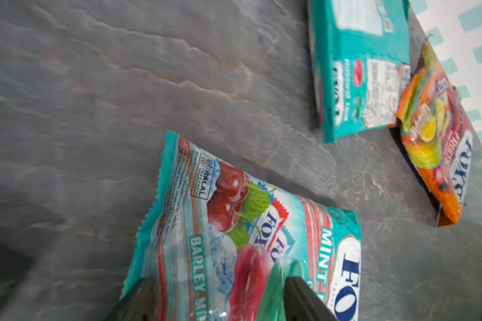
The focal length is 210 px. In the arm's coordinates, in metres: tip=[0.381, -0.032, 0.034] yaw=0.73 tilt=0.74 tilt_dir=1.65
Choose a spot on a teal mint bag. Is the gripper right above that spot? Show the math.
Teal mint bag: at (228, 234)
Where the gripper would land: (215, 291)
Gap right in the image ≈ 0.007 m
Gap up in the image ≈ 0.023 m
Image right, in the arm's axes = (cos(yaw), sin(yaw)) = (cos(0.73), sin(0.73)) = (0.745, 0.667)
Image up, in the arm's axes = (-sin(yaw), cos(yaw)) = (-0.667, 0.745)
Move = gap right × image right + gap up × image up = 0.007 × (0.745, 0.667) + 0.023 × (-0.667, 0.745) = (-0.010, 0.022) m
New position = tip + move = (0.381, -0.032) + (-0.010, 0.022) = (0.371, -0.010) m
Distance to move = √((-0.010)² + 0.022²) = 0.024 m
Lined up (within 0.02 m)? 0.024 ≥ 0.02, so no
